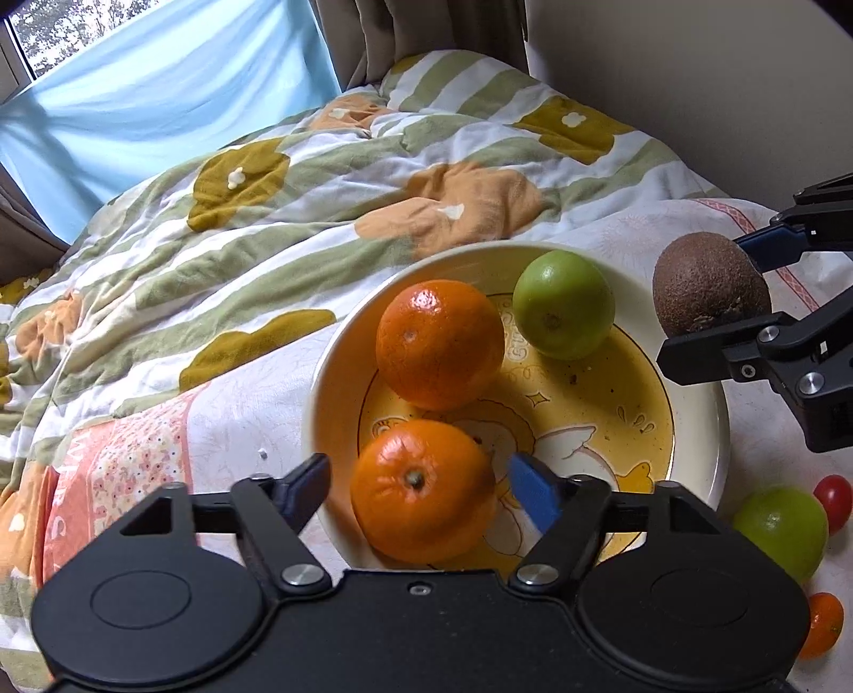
> Would pushing the big orange at (421, 487) to the right, as seen from the camera, move it toward the brown kiwi?
A. yes
B. no
A.
> Is the sign of range_to(the brown kiwi) minus range_to(the green apple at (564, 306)) positive or negative?
A. negative
B. positive
A.
> With fake shallow focus locked on the nearest part of the scene, which of the brown kiwi or the green apple would look softer?
A. the green apple
B. the brown kiwi
A.
> If only the right half of the picture were kept, would the green apple be cropped out?
A. no
B. yes
A.
> If one person said the green apple is left of the brown kiwi and another said the brown kiwi is left of the green apple, which claim would be right, the first claim or the second claim?
A. the first claim
B. the second claim
A.
